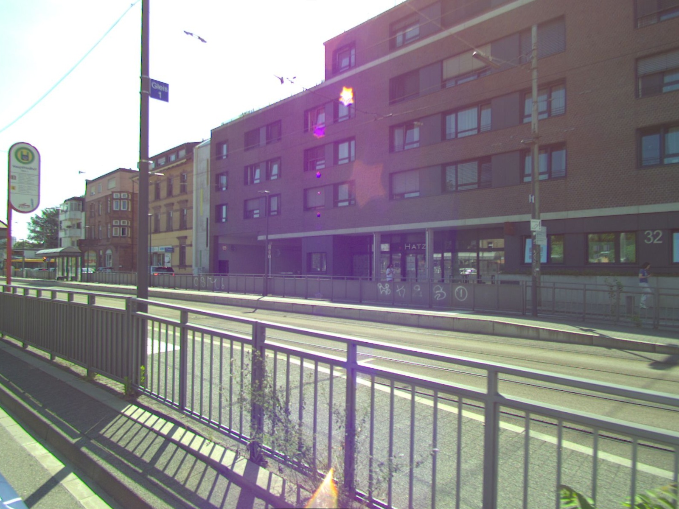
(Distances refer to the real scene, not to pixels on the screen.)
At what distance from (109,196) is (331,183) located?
42.5 m

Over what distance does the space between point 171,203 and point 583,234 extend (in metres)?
39.5

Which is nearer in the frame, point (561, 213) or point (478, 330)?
point (478, 330)

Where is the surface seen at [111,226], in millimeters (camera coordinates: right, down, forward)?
(-30574, -3675, 54933)

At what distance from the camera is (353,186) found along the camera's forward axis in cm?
2884

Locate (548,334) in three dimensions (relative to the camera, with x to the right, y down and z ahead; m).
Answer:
(4.49, 1.69, 9.42)

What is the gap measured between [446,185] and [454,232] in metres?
3.00

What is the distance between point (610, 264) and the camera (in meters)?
19.2

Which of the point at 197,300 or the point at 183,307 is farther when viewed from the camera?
the point at 197,300

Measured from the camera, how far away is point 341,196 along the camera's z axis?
29623mm

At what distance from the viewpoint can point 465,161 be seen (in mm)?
23647

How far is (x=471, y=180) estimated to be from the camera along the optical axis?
77.1 ft

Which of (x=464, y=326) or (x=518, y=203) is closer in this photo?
(x=464, y=326)

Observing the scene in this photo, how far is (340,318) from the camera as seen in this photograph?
13090 millimetres

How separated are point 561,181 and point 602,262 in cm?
398

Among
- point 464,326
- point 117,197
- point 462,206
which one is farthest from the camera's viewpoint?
point 117,197

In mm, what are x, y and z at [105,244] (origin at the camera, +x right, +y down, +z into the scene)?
(-32993, -1308, 57877)

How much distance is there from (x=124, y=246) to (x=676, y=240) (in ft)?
185

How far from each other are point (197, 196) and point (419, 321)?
35636mm

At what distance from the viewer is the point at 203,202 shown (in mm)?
41446

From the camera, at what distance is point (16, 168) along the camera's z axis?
24.6 feet

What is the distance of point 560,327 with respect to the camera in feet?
31.2

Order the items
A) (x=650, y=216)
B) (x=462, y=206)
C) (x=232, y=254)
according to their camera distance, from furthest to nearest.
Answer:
1. (x=232, y=254)
2. (x=462, y=206)
3. (x=650, y=216)
